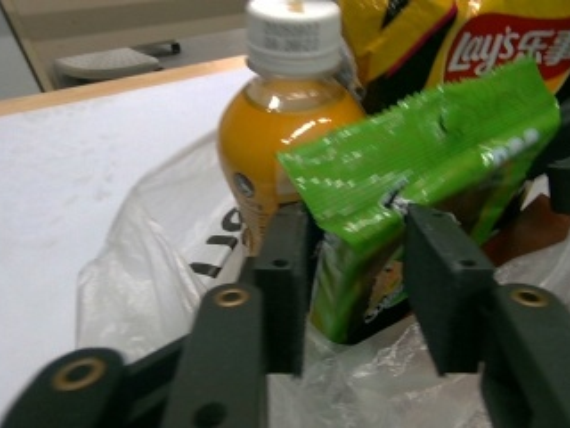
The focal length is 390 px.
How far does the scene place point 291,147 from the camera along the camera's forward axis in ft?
0.43

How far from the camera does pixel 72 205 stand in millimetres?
309

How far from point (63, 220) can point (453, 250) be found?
296mm

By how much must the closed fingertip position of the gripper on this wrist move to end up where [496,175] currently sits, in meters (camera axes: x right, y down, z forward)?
(0.058, -0.022, 0.023)

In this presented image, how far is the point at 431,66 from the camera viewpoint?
14.1cm

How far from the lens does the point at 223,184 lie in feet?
1.06

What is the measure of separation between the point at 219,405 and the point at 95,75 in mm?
1961

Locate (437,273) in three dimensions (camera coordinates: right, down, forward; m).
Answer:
(0.031, 0.012, 0.077)

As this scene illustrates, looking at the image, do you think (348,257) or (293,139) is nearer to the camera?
(348,257)

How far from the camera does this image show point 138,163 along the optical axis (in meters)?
0.35

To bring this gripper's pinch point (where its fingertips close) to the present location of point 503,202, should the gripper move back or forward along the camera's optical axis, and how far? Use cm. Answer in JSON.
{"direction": "forward", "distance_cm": 3.8}

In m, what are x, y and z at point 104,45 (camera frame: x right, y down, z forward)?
(-0.599, -0.561, 1.333)

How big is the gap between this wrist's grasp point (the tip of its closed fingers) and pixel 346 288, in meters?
0.02

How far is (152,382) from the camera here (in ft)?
0.22

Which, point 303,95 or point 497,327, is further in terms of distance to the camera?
point 303,95

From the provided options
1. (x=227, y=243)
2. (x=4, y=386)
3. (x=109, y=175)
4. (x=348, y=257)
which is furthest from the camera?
(x=109, y=175)

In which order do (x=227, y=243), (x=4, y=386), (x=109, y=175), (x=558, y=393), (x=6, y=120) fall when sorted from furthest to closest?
(x=6, y=120), (x=109, y=175), (x=227, y=243), (x=4, y=386), (x=558, y=393)

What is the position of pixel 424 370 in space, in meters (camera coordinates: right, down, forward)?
(0.069, 0.077, 0.185)

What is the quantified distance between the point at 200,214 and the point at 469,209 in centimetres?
20.4

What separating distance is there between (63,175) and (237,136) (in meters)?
0.26

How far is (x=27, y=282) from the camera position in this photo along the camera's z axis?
0.26 metres

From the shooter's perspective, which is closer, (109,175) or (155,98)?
(109,175)

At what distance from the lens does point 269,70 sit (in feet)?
0.42

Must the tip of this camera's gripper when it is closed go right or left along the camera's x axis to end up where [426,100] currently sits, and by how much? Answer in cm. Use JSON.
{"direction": "right", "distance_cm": 2.8}

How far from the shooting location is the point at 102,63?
172.4cm

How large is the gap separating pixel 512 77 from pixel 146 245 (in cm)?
23.7

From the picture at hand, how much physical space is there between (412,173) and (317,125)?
0.134 feet
